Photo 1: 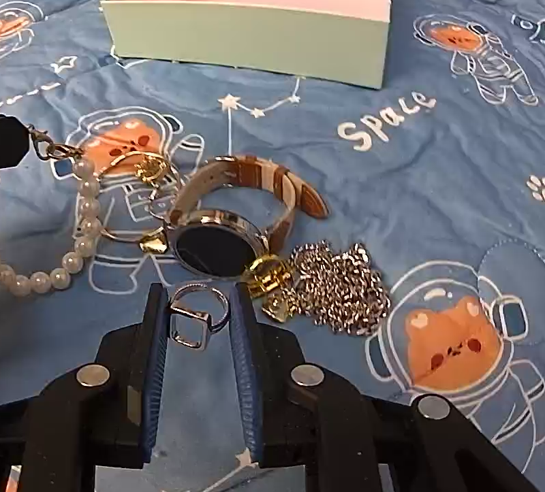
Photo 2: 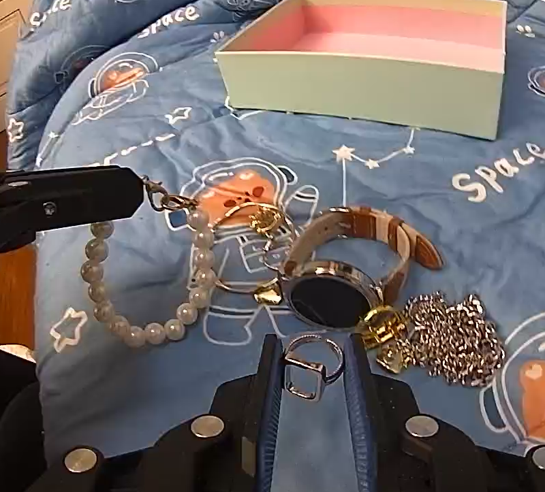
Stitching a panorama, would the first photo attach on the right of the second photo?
yes
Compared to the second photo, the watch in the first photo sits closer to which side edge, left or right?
left
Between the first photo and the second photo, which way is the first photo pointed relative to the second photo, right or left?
right
